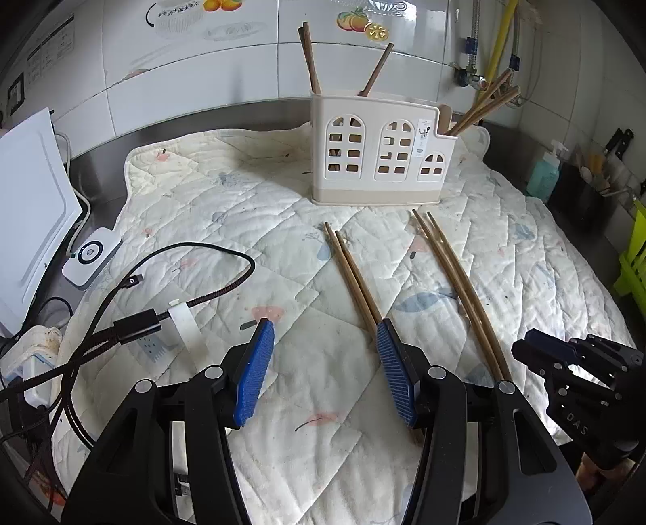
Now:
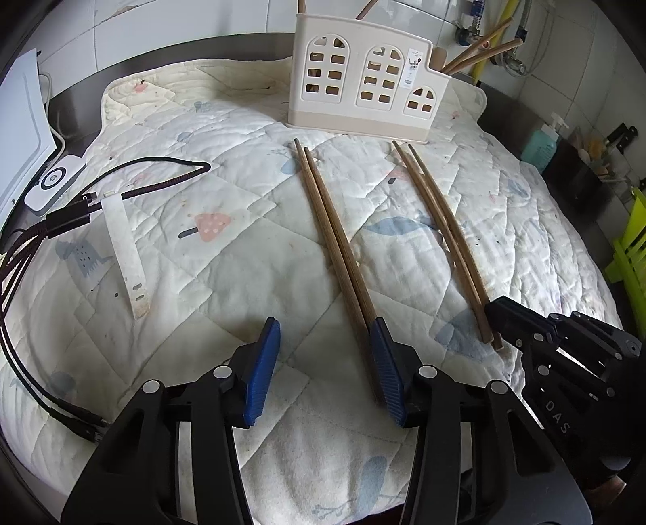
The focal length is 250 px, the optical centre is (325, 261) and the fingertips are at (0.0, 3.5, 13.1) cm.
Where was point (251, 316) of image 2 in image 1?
[314, 393]
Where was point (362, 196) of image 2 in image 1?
[389, 276]
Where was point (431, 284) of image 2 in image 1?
[449, 349]
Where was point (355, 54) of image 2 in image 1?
[371, 131]
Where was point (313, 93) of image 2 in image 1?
[335, 172]
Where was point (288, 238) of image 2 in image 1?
[334, 325]
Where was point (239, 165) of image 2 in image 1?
[279, 254]
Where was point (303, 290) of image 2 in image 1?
[352, 368]
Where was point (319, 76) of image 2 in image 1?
[339, 155]
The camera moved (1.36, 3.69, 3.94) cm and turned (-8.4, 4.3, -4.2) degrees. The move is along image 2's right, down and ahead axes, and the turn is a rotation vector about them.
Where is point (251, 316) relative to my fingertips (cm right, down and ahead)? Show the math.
Same point in image 1: (314, 393)
Lens distortion: large, but it has little effect on this depth
With the camera's turn undone = (314, 393) rotated by (8.4, -4.3, 4.2) degrees = (289, 348)
Shift in x = 289 - 251 = 38 px
Pixels from centre = 289 - 325 = -36 px
Depth = (focal length * move right - pixels from centre * move ahead) / shift = (250 * 1.36 - (-36) * 3.94) / 38 = (340 - (-141.84)) / 38 = 481.84 / 38 = 12.7 cm
Right of the camera ~ -4.0 cm
Down from the camera ~ 3.0 cm
Offset = (right, down, depth) - fingertips = (-4.0, 3.0, 12.7) - (0.0, 3.5, 13.1) = (-4.0, -0.5, -0.4) cm
Is that point where the fingertips would close? maybe
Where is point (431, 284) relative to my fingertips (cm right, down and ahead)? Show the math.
Same point in image 1: (449, 349)
Lens distortion: too large to triangulate
Depth by eye ~ 15.6 cm
Right of the camera ~ 7.1 cm
Down from the camera ~ 1.6 cm
Offset = (right, down, depth) - fingertips = (7.1, 1.6, 15.6) - (0.0, 3.5, 13.1) = (7.1, -1.9, 2.5) cm
Is that point where the fingertips would close? no
